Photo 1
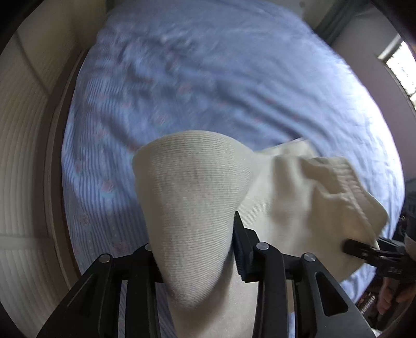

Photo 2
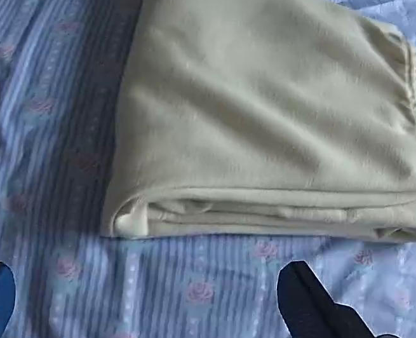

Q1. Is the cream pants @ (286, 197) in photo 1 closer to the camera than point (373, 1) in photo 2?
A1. Yes

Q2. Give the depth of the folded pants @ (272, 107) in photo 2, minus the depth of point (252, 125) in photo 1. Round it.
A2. 0.04 meters

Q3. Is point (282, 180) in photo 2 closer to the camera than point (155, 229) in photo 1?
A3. No

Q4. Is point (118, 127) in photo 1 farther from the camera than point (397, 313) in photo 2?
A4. No

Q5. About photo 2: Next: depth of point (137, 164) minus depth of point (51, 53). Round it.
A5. -0.06 meters

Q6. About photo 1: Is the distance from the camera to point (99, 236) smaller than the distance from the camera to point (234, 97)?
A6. Yes

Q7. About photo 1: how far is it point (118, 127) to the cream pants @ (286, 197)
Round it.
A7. 0.26 meters

